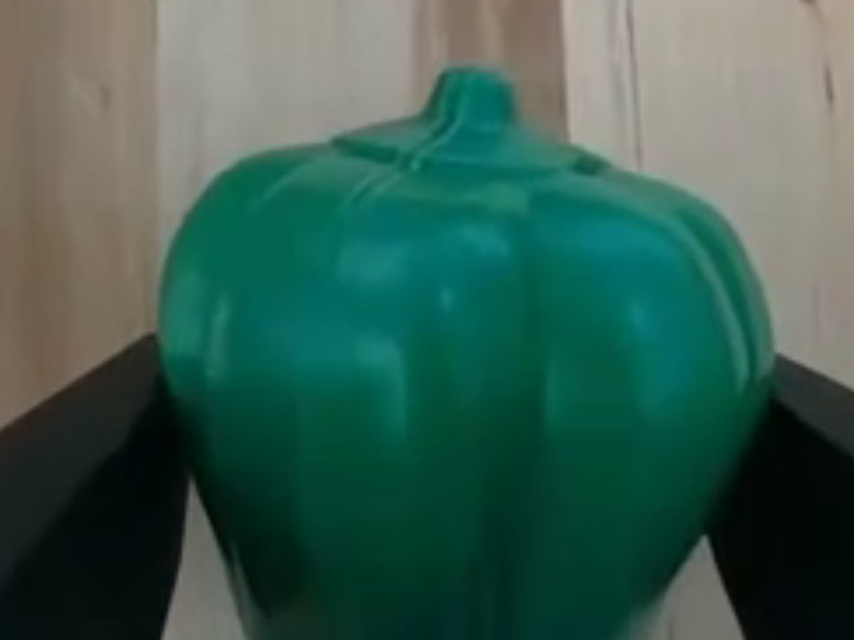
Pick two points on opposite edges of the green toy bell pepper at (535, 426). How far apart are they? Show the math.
Actual span ≈ 4.4 cm
Opposite edges: (211, 525), (774, 355)
Span in pixels = √((774 - 211)² + (525 - 355)²) = 588 px
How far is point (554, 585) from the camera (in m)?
0.079
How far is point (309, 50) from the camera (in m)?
0.123
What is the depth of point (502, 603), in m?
0.079
